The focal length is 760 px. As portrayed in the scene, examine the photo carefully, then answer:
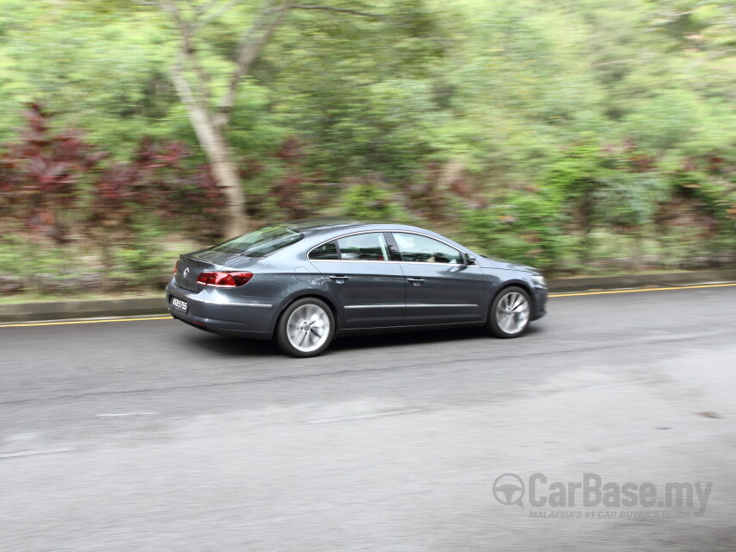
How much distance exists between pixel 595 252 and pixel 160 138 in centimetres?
858

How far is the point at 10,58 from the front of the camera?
13606 mm

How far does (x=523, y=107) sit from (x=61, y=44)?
9059 mm

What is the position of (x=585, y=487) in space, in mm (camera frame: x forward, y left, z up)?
(4937, -1398, -1362)

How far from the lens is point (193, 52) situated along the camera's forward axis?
12410 millimetres

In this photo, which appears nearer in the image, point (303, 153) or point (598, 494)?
point (598, 494)

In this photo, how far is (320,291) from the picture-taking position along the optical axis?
26.6 feet

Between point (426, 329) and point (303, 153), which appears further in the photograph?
point (303, 153)

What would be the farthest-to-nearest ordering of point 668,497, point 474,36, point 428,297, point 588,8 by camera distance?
point 588,8, point 474,36, point 428,297, point 668,497

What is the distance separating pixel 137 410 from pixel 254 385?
117 cm

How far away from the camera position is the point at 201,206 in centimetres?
1229

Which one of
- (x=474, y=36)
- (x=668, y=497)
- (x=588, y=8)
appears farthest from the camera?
(x=588, y=8)

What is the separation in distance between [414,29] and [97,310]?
8.23 meters

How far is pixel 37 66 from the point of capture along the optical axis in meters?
13.2

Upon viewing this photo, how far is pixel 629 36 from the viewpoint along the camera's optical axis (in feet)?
83.0

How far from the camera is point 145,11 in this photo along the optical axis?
558 inches

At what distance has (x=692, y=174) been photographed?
15768 millimetres

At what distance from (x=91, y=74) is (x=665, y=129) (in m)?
12.6

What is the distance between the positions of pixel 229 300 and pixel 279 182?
5.54 meters

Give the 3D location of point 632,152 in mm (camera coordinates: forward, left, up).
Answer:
(15171, -5231, 2445)

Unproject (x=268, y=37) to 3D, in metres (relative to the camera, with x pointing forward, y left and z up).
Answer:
(13.33, 1.73, 4.17)

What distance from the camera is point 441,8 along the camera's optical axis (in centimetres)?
1479

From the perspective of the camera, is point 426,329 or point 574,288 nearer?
point 426,329
